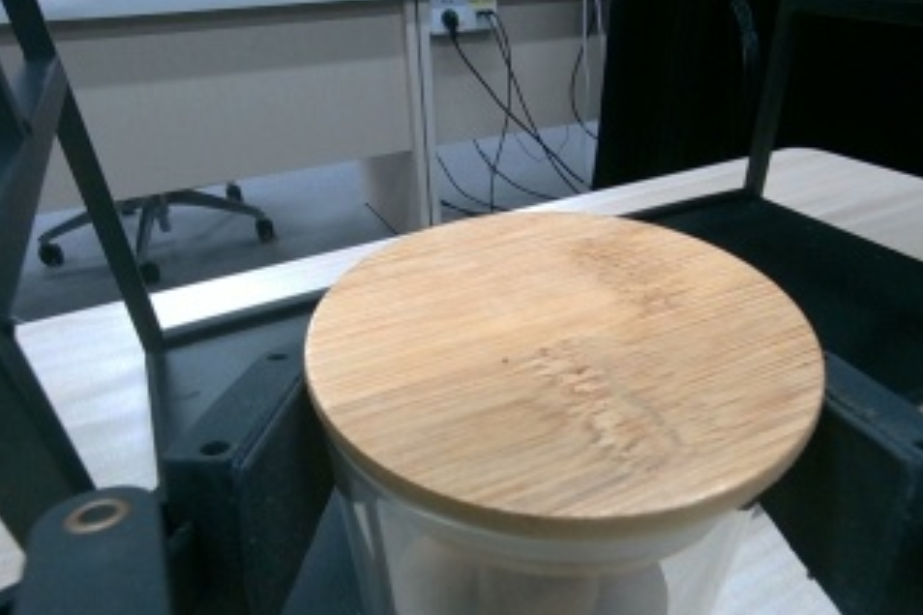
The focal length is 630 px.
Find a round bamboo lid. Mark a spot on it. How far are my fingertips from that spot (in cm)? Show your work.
Where the fingertips would meet: pixel (543, 373), depth ≈ 11.4 cm
Round bamboo lid: pixel (564, 366), depth ≈ 7.4 cm
Ahead = object depth - fingertip depth = 7.4 - 11.4 = -4.0 cm
Right of the fingertips ≈ -0.1 cm
Down from the fingertips ≈ -0.3 cm
Straight-line distance = √(ahead² + right² + down²) = √((-4.0)² + (-0.1)² + (-0.3)²) = 4.0 cm
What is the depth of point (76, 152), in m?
0.24
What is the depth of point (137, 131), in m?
1.34
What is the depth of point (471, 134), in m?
1.67
